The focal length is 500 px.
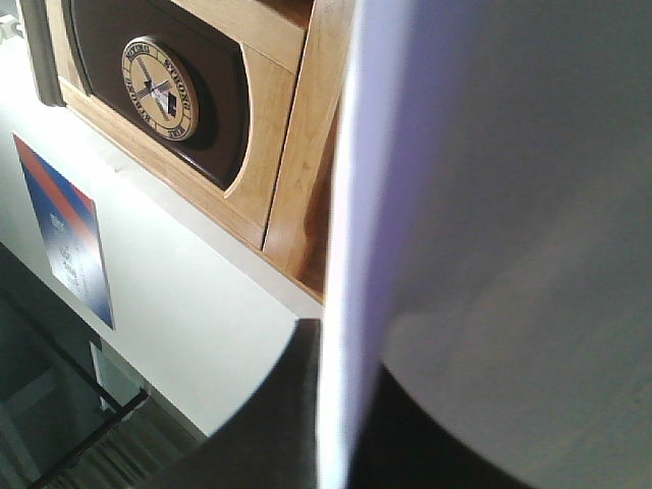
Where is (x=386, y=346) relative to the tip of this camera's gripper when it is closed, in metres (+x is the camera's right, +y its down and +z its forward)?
(0.052, 0.068, 0.294)

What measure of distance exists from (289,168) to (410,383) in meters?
0.332

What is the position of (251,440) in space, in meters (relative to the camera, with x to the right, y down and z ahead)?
(-0.010, 0.029, 0.068)

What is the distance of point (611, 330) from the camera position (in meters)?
0.347

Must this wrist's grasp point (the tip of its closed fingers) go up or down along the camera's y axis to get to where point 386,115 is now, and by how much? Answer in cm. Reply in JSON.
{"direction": "up", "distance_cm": 7.7}

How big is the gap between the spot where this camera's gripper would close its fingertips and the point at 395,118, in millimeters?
128

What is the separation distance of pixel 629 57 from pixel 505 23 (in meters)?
0.065

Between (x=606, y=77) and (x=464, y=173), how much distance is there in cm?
9.4

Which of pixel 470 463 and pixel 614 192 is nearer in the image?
pixel 470 463

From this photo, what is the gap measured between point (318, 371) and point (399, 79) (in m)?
0.168

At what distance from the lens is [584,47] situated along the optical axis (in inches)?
10.56

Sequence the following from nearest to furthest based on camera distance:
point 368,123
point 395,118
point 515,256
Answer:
point 395,118
point 368,123
point 515,256

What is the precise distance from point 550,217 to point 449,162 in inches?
2.87

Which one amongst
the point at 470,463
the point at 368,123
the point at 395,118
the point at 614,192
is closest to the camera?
the point at 470,463

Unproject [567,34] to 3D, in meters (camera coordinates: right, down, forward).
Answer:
(0.130, -0.103, 0.269)

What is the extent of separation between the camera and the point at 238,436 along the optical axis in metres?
0.069

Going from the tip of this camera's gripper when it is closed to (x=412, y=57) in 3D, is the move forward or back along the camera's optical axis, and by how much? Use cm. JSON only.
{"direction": "forward", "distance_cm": 12.3}

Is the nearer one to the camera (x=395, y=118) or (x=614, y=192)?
(x=395, y=118)

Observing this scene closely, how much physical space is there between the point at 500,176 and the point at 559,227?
1.96 inches

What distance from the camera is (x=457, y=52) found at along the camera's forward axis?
285 millimetres

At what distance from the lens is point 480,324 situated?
39.4 centimetres

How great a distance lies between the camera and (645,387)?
1.077 ft

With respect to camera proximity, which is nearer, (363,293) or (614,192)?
(363,293)

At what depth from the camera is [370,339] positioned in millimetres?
323

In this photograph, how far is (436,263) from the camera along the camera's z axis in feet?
1.210

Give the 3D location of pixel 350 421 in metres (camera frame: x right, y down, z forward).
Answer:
(0.004, 0.028, 0.074)

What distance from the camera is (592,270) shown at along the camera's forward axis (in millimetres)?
324
